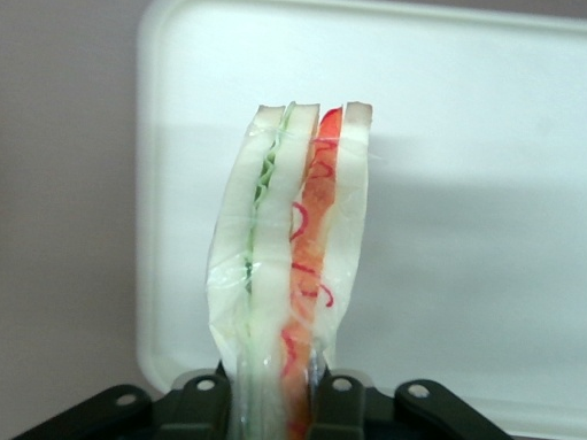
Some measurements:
Is the spot at pixel x=109, y=14 at less than 0.62 meters from the camera?
yes

From this vantage point, how far off is the sandwich at x=292, y=260 in m?
0.137 meters

Depth to the spot at pixel x=13, y=166, please. [m]
0.296 meters

Which is further into the scene, the spot at pixel x=282, y=225 or the tray at x=515, y=214?
the tray at x=515, y=214

Tell me how far into the scene the spot at pixel x=439, y=419 sits, measured from the camera. [m]
0.101 meters

Depth to the spot at pixel x=66, y=109, please. [m]
0.284 meters

Not the pixel distance, the real one: how far is the spot at pixel x=282, y=225 from the sandwich at x=292, y=260 in m?
0.012 meters

